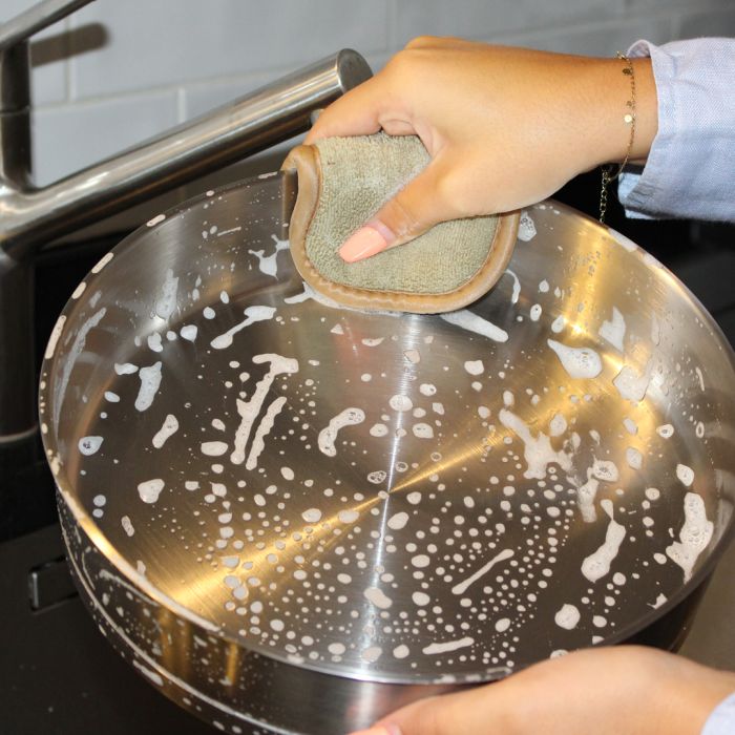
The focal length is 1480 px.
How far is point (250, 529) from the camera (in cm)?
57.7
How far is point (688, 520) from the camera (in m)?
0.603
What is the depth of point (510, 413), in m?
0.642
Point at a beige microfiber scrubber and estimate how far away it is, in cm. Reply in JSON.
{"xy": [400, 268], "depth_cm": 65.5}
